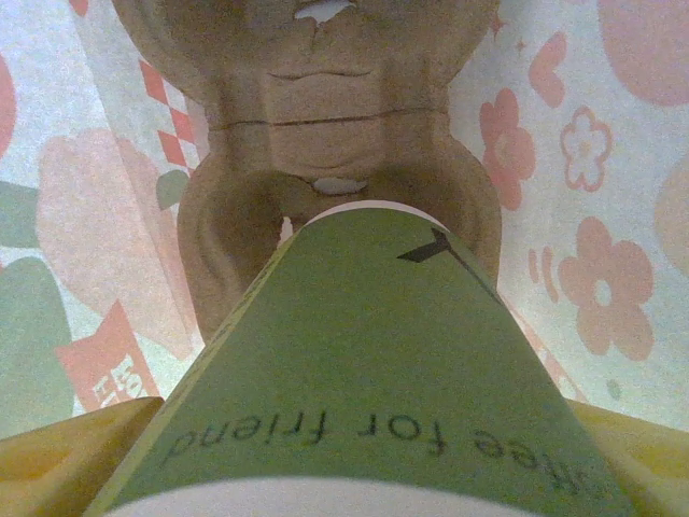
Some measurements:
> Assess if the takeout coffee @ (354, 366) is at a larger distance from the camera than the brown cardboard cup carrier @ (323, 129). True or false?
false
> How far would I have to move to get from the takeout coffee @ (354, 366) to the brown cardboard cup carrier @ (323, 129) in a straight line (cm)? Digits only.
9.3
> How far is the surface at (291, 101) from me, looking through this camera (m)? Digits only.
0.128
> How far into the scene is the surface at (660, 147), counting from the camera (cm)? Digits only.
16.3
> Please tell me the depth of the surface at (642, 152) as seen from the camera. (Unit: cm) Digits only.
16.5
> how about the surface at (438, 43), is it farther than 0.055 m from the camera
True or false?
true
